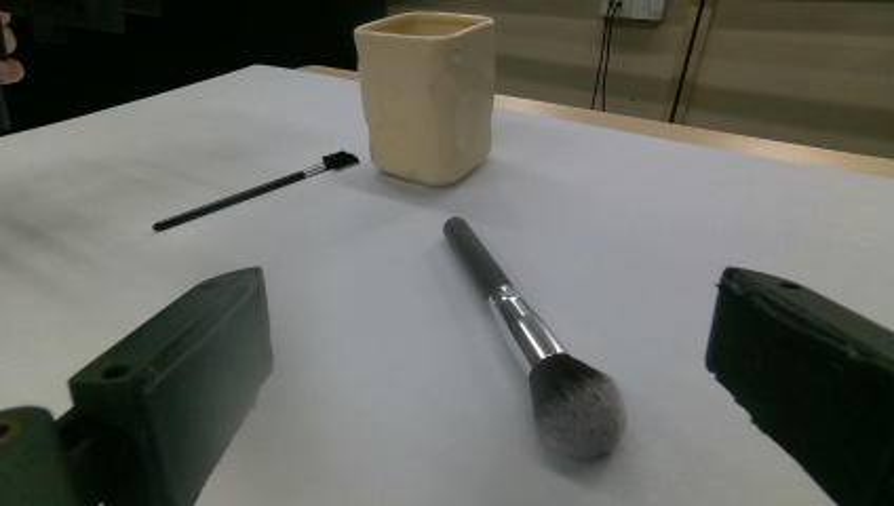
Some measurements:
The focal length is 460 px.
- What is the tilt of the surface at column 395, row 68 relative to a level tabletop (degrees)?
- 88 deg.
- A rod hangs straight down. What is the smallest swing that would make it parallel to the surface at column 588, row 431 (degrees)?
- 25 deg.
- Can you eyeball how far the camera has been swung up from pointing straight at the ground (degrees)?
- 54 deg.
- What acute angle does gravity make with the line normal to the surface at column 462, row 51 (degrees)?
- 89 deg.
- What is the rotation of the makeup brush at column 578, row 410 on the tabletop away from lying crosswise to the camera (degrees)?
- 75 deg.
